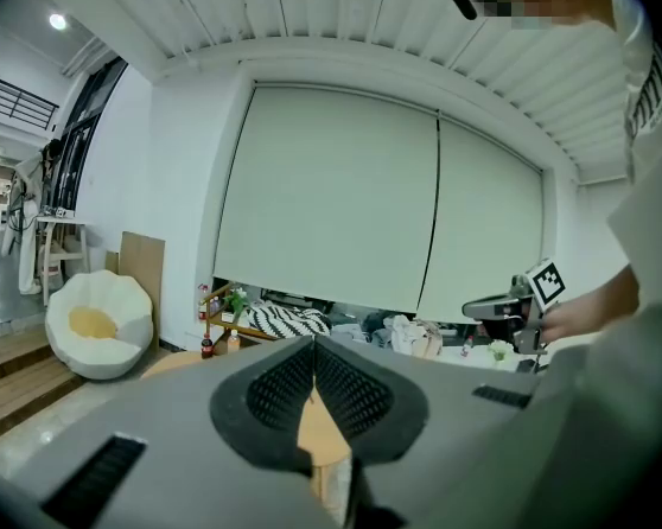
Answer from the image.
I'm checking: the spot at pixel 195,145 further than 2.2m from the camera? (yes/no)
no

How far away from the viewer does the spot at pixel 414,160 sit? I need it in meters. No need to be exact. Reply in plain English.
Looking through the camera, the spot at pixel 414,160 is about 1.3m away.

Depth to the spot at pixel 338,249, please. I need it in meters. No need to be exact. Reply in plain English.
From the viewpoint of this photo, the spot at pixel 338,249 is 1.4m away.

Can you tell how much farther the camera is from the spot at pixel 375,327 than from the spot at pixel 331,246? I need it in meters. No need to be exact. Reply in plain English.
Compared with the spot at pixel 331,246, the spot at pixel 375,327 is farther from the lens by 0.3m.

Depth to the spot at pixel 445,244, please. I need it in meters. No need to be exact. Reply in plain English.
The camera is separated from the spot at pixel 445,244 by 1.4m.

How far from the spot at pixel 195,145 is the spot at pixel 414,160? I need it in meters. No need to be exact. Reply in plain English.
As the crow flies, the spot at pixel 414,160 to the spot at pixel 195,145 is 1.8m.

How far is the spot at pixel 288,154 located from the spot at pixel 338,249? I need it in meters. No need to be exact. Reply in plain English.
Going straight from the spot at pixel 288,154 to the spot at pixel 338,249 covers 0.9m.

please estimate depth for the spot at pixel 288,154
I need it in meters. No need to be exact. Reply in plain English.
The camera sees the spot at pixel 288,154 at a depth of 1.3m.

